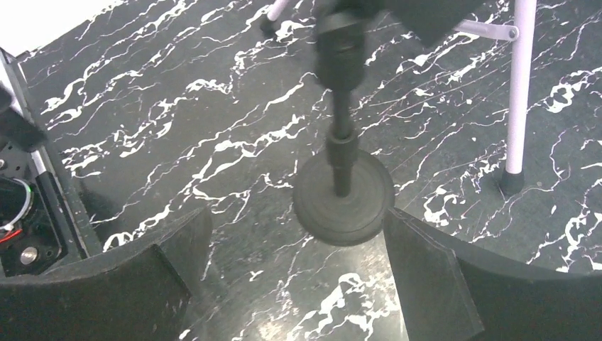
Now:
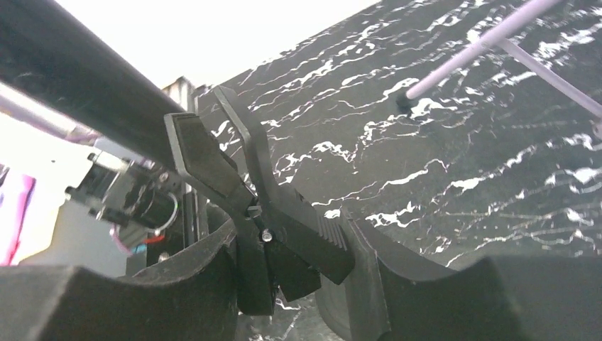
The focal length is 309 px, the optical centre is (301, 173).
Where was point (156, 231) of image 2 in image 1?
[7, 227]
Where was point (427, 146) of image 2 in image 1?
[298, 63]
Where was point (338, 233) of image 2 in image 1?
moved
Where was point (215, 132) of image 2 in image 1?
[59, 98]
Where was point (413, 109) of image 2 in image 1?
[277, 33]
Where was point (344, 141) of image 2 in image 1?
[217, 75]
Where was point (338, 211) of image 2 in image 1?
[228, 141]
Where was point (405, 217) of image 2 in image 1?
[293, 129]
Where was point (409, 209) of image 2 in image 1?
[295, 121]
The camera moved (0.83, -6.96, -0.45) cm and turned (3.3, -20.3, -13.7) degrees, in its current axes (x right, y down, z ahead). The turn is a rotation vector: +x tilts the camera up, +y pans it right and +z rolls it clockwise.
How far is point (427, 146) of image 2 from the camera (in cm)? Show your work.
In image 1: (298, 63)
Lens distortion: small
Corrected for the turn = (298, 63) rotated by (-3.3, 20.3, 13.7) degrees = (436, 91)
Shift in y = 91 - 146 = -55 px
Pixels from centre = 91 - 173 = -82 px
Depth = (focal length * move down - pixels from centre * move ahead) / shift = (309 * (-6.96) - (-82) * (-0.45)) / (-55) = (-2150.64 - 36.9) / (-55) = -2187.54 / (-55) = 39.8 cm
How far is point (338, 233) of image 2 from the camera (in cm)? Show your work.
In image 1: it moved, so can't triangulate
Estimated depth: about 12.1 cm
